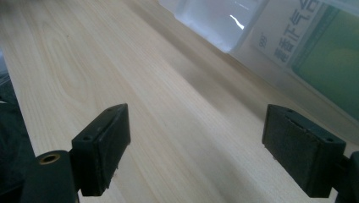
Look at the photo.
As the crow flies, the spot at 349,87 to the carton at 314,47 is 5 cm.
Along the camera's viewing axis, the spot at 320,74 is 17 cm out.
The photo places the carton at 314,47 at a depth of 18 cm.
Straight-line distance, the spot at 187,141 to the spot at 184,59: 9 cm.
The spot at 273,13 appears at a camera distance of 19 cm.
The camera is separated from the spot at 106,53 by 22 cm.
